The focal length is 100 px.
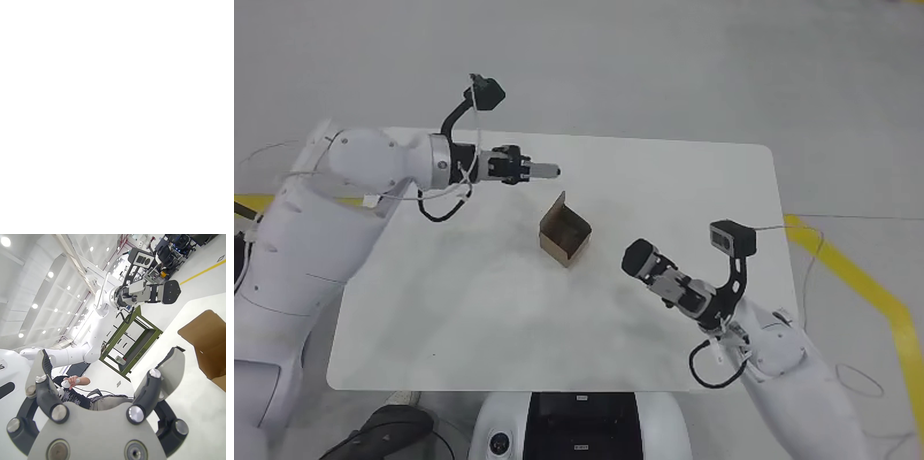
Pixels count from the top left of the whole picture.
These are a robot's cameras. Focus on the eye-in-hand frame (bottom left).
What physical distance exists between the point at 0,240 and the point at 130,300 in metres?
4.45

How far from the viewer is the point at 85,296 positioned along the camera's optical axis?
6354mm

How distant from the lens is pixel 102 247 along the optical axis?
17.762ft

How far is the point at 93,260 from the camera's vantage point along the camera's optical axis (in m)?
5.43

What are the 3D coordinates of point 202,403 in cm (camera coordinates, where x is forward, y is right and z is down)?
(28.4, 23.7, 15.1)

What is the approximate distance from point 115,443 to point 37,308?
539.7 cm

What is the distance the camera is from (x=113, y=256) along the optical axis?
20.529 ft

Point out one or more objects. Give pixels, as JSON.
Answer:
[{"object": "green metal cart", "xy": [133, 340]}]

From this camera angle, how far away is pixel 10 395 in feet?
0.69

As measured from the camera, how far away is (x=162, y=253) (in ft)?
10.88

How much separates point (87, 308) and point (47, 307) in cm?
233.7

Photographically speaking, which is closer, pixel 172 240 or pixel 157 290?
pixel 157 290

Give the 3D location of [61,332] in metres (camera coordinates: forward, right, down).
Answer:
(6.203, -3.344, -0.892)

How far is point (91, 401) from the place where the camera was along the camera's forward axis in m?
0.93

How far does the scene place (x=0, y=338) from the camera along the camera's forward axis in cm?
319.4

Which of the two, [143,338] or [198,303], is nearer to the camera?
[198,303]

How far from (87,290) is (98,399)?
711.8cm
